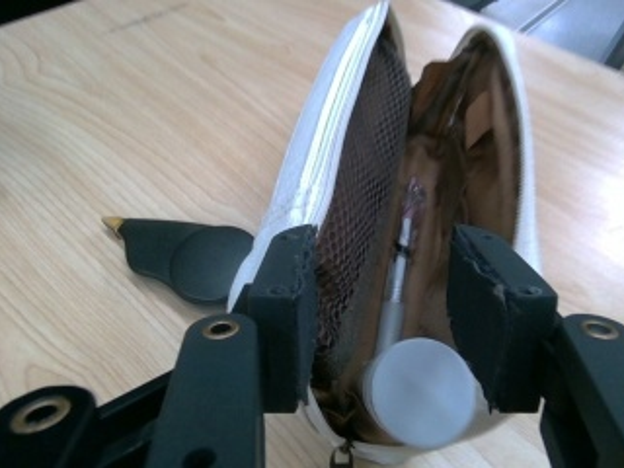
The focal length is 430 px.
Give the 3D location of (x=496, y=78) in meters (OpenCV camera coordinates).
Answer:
(0.083, -0.070, 0.184)

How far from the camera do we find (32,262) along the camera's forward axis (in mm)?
249

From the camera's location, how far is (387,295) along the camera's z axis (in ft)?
0.718

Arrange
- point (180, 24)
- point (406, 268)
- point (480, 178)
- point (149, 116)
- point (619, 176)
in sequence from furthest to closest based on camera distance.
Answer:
point (180, 24), point (149, 116), point (619, 176), point (406, 268), point (480, 178)

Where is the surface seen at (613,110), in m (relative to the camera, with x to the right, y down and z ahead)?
(0.248, -0.102, 0.326)

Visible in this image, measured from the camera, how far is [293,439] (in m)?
0.188

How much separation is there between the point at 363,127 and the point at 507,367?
134mm

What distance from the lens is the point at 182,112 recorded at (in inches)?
12.94

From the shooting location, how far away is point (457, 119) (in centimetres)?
26.1

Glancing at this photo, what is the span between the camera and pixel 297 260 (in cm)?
8.5

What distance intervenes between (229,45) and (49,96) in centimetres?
14.9

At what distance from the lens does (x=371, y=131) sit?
190mm

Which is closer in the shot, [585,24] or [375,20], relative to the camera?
[375,20]

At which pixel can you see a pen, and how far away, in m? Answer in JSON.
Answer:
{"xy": [400, 256], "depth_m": 0.230}

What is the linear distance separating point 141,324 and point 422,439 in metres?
0.172

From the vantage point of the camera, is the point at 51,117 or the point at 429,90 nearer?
the point at 429,90

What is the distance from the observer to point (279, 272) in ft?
0.267

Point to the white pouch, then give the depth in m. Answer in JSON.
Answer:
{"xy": [326, 186], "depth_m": 0.115}

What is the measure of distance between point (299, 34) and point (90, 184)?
0.231 metres
